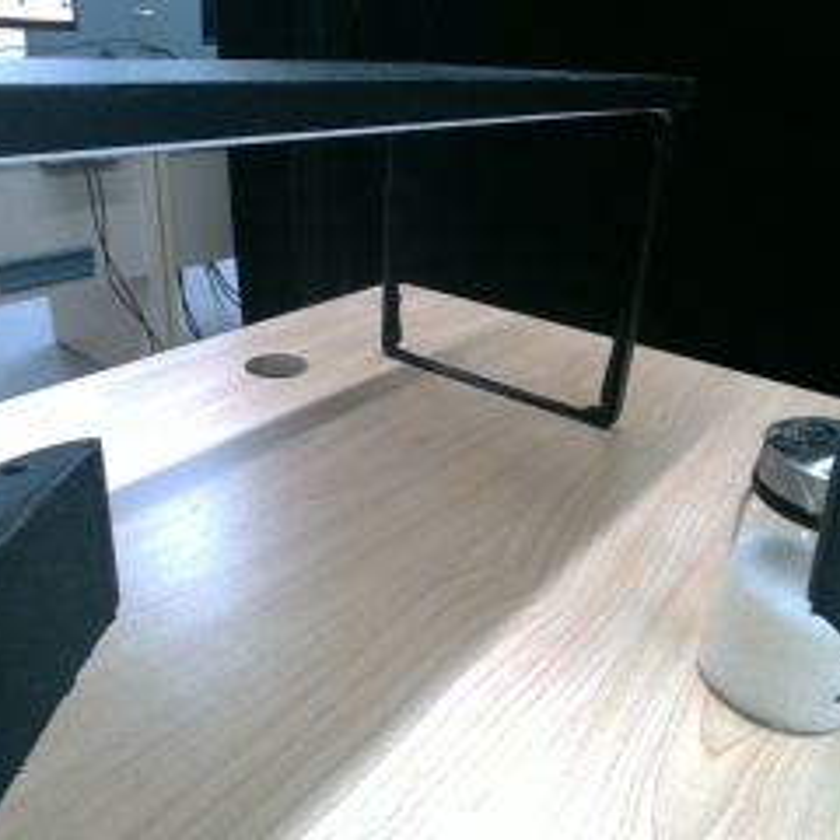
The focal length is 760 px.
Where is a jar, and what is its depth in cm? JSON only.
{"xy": [782, 670], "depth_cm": 29.5}
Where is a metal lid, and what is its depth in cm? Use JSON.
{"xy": [803, 439], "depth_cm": 28.6}
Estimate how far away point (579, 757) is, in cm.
29.0
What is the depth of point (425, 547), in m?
0.413
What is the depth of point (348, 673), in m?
0.327
